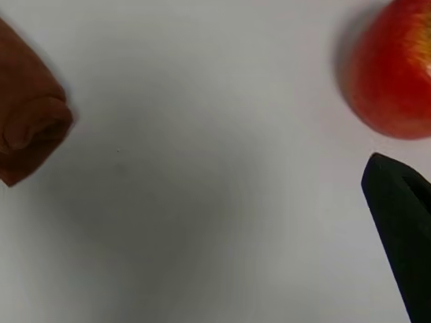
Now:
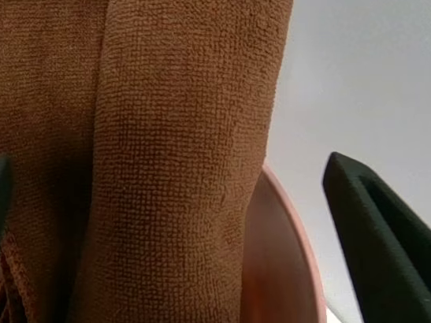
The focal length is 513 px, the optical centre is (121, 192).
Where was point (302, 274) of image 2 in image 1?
out of view
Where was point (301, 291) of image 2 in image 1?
out of view
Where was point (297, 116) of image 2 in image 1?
out of view
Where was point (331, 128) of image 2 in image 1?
out of view
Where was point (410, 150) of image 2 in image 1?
out of view
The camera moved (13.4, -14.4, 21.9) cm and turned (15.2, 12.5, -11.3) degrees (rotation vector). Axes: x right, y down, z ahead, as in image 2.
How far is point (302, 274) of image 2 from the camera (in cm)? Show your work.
In image 1: out of view, so can't triangulate
Depth by eye ~ 15.5 cm
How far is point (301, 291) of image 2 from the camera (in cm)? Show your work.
In image 1: out of view, so can't triangulate
Depth by eye ~ 15.5 cm
